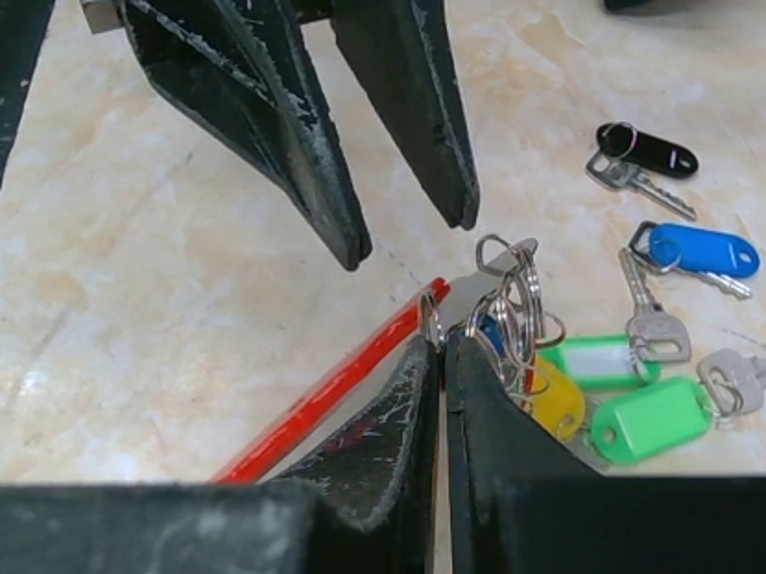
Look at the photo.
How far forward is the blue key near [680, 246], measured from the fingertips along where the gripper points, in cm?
11.5 cm
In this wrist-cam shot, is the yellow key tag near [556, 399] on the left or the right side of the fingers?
right
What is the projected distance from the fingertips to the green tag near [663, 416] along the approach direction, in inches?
1.6 in
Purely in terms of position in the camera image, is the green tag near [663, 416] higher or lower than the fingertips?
lower
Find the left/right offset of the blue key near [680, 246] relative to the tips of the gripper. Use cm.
right 9.1 cm
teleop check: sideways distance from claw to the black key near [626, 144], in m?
right 0.076 m
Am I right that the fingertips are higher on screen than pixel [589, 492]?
yes
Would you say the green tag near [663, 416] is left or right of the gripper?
right
